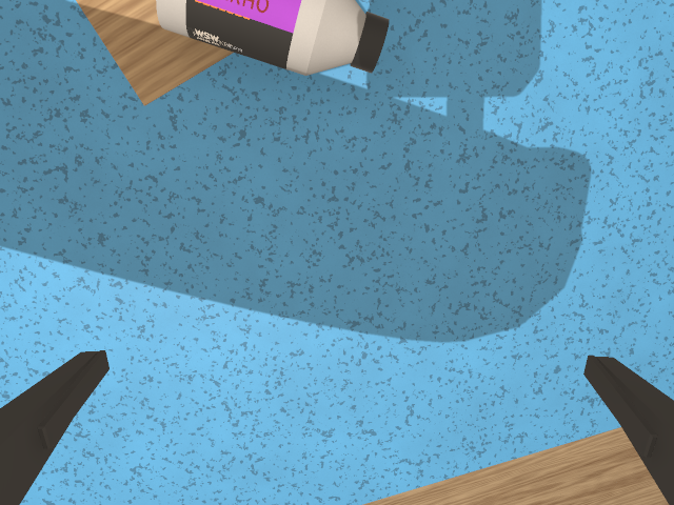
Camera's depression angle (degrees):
75
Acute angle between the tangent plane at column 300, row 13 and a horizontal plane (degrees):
5
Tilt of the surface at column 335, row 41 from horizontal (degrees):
39
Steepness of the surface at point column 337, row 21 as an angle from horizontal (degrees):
32
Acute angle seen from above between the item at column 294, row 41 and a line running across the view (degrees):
17
